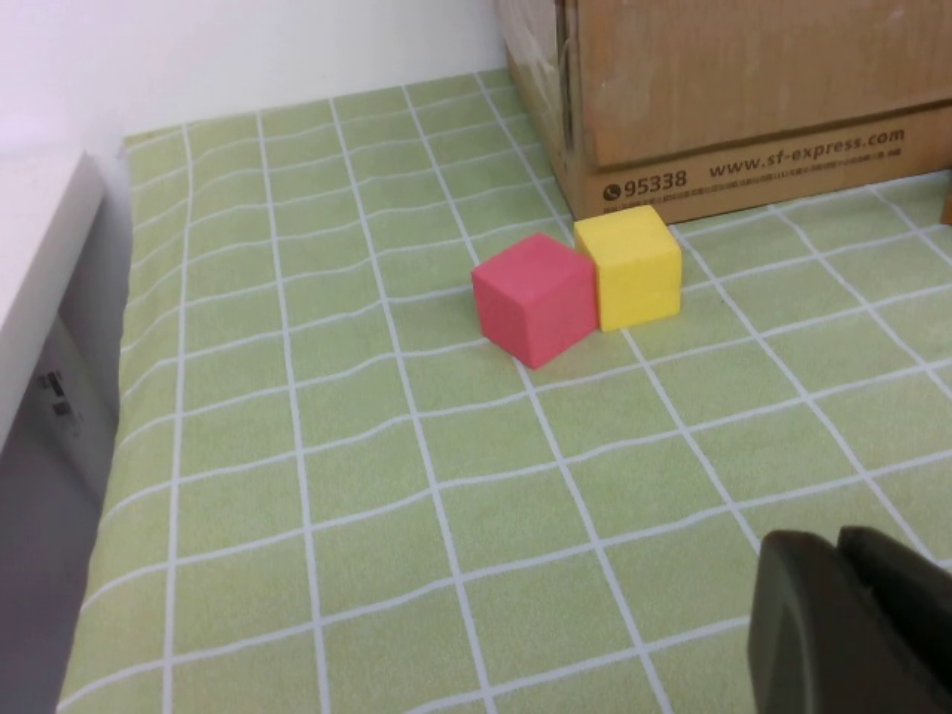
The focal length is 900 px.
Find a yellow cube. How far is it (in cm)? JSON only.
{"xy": [632, 249], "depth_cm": 36.7}
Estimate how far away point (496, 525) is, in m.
0.314
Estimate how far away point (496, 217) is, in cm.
46.6
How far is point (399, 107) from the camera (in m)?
0.578
